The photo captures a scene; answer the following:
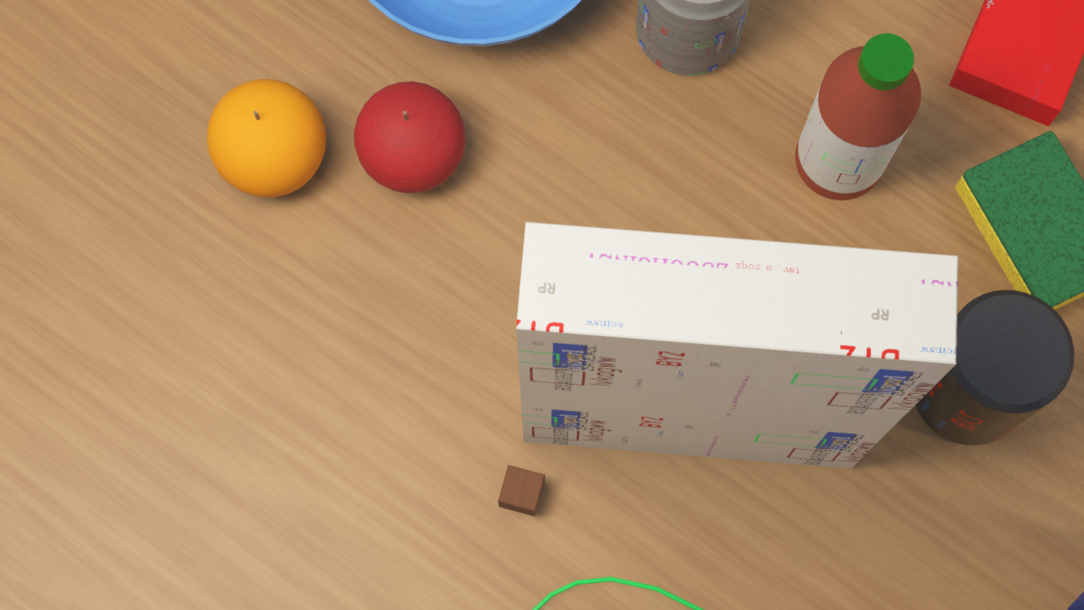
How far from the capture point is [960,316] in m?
1.01

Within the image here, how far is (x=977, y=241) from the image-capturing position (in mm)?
1136

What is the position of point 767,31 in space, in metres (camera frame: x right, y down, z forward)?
(0.154, -0.186, 1.176)

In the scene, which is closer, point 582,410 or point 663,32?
point 582,410

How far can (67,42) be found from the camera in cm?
117.4

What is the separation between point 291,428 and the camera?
43.47 inches

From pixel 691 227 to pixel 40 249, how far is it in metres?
0.43

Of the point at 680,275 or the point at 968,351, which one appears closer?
the point at 680,275

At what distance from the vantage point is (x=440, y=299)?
1126 millimetres

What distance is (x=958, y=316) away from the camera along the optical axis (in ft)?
3.32

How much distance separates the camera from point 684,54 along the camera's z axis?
1128 mm

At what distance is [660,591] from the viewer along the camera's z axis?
1.07m

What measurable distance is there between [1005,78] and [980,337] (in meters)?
0.22

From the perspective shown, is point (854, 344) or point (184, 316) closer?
point (854, 344)

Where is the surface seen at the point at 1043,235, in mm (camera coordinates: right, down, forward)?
(321, -44, 1107)

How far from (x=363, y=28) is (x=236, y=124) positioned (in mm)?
137

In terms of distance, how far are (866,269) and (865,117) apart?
0.22 m
